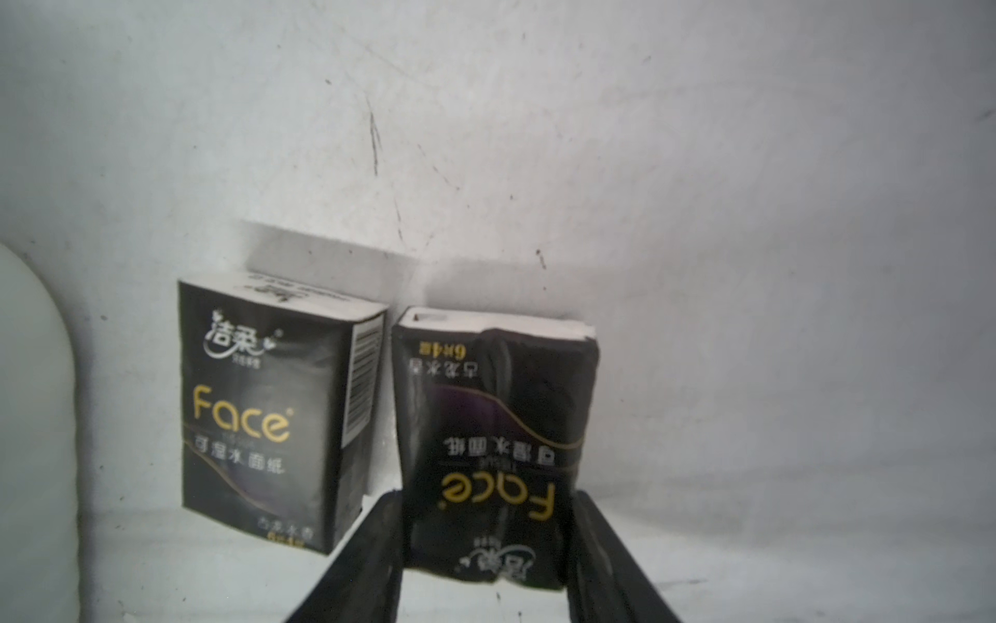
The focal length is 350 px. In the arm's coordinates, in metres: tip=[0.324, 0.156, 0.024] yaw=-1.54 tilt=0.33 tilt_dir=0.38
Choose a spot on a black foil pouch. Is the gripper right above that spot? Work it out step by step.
Black foil pouch: at (493, 375)
Where the gripper would land: (488, 511)
Error right in the image: about 0.002 m
Error up in the image: about 0.040 m
Image right, in the arm's axes = (cos(yaw), sin(yaw)) = (cos(-1.54), sin(-1.54)) = (0.031, -1.000)
Image up, in the arm's axes = (-sin(yaw), cos(yaw)) = (1.000, 0.031)
Move = error right * image right + error up * image up = 0.002 * (0.031, -1.000) + 0.040 * (1.000, 0.031) = (0.040, -0.001) m
New position = tip + move = (0.324, 0.156) + (0.040, -0.001) = (0.364, 0.155) m
Distance to move = sqrt(0.040^2 + (-0.001)^2) = 0.040 m
Lined up (within 0.02 m)? 0.040 >= 0.02, so no
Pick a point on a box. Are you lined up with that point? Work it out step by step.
Box: at (281, 342)
Where the gripper would land: (488, 511)
Error right in the image: about -0.047 m
Error up in the image: about 0.045 m
Image right, in the arm's axes = (cos(yaw), sin(yaw)) = (cos(-1.54), sin(-1.54)) = (0.031, -1.000)
Image up, in the arm's axes = (-sin(yaw), cos(yaw)) = (1.000, 0.031)
Move = error right * image right + error up * image up = -0.047 * (0.031, -1.000) + 0.045 * (1.000, 0.031) = (0.044, 0.048) m
New position = tip + move = (0.324, 0.156) + (0.044, 0.048) = (0.368, 0.204) m
Distance to move = sqrt(0.044^2 + 0.048^2) = 0.065 m
Lined up (within 0.02 m)? 0.065 >= 0.02, so no
